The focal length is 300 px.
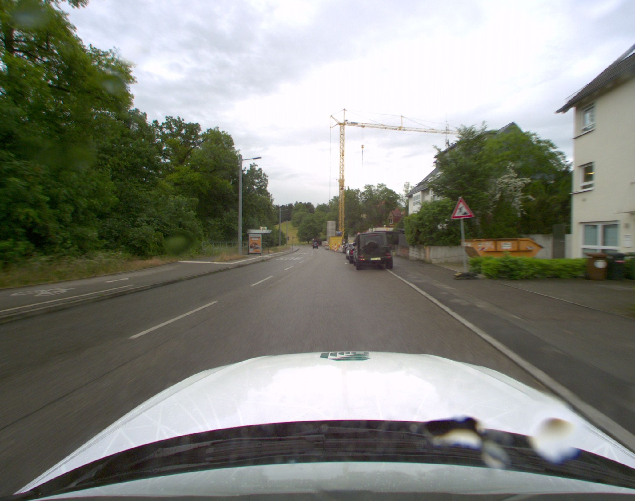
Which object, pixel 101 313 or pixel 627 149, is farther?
pixel 627 149

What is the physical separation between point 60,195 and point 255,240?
1979cm

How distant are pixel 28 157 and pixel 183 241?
11.1 m

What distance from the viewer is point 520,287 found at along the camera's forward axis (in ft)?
26.9

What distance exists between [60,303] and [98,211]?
9.82m

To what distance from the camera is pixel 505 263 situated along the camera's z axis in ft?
32.8

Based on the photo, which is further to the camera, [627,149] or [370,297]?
[627,149]

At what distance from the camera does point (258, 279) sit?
12922mm

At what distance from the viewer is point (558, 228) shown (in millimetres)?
15339

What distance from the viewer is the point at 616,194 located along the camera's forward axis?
11705mm

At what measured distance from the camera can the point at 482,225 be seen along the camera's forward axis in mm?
18257

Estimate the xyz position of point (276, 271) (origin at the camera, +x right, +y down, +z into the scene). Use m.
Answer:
(-2.17, 1.11, 16.44)

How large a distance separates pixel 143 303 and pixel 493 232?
1887 centimetres

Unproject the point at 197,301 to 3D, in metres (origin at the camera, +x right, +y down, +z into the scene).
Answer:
(-3.20, 1.35, 8.45)

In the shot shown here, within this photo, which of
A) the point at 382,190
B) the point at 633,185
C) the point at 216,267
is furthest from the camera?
the point at 382,190

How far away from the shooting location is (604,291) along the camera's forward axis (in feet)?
24.4

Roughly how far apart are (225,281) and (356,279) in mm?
5277

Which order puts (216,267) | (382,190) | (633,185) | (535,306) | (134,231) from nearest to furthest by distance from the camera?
(535,306) → (633,185) → (216,267) → (134,231) → (382,190)

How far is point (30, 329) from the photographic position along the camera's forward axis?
20.4 ft

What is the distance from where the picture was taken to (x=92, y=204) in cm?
1528

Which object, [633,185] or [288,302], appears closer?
[288,302]

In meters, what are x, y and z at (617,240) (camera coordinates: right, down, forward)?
(13.03, -0.42, 11.91)

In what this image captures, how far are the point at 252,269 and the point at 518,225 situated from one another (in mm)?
16744
